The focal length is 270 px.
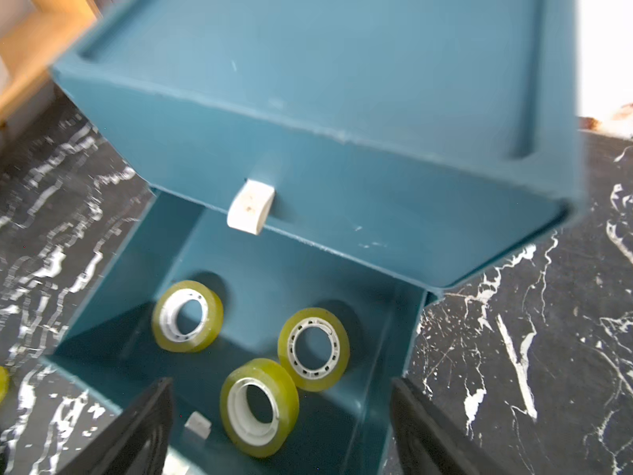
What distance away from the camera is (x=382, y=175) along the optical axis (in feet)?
0.28

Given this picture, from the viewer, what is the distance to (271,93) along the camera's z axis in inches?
3.65

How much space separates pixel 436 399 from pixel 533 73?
0.809 feet

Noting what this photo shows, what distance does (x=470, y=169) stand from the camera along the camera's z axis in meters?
0.08

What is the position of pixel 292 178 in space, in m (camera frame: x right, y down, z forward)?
(-0.010, -0.022, 0.104)

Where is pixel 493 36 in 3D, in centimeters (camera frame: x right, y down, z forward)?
(6.0, -6.5, 10.1)

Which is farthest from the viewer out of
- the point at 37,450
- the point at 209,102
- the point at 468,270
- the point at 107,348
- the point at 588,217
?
the point at 588,217

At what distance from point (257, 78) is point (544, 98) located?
89 mm

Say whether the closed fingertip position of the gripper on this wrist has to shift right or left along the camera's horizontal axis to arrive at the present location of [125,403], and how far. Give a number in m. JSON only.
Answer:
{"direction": "left", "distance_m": 0.092}

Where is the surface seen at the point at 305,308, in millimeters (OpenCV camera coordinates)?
(-10, 51, 203)

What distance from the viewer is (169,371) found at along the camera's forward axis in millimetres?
185

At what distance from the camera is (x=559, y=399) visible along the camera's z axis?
0.26m

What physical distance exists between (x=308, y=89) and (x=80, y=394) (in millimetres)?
343

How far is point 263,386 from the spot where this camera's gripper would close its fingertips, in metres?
0.08

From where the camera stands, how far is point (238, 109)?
8.6 centimetres

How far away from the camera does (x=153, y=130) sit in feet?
0.36

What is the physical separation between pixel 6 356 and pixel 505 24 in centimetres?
47.6

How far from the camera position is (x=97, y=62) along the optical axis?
101 mm

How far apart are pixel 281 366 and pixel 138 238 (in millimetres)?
130

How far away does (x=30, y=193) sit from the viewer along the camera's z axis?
0.34 meters

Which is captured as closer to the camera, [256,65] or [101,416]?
[256,65]

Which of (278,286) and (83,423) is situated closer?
(278,286)

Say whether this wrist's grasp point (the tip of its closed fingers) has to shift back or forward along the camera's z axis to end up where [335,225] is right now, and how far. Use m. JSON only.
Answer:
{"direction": "forward", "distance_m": 0.027}

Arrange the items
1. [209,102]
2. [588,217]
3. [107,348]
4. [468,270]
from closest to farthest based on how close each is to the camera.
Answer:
[209,102], [468,270], [107,348], [588,217]

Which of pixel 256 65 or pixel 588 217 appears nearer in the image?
pixel 256 65

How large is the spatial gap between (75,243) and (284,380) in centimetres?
33.5

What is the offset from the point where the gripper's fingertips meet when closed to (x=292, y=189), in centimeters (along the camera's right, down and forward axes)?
(0.2, -7.0, 1.6)
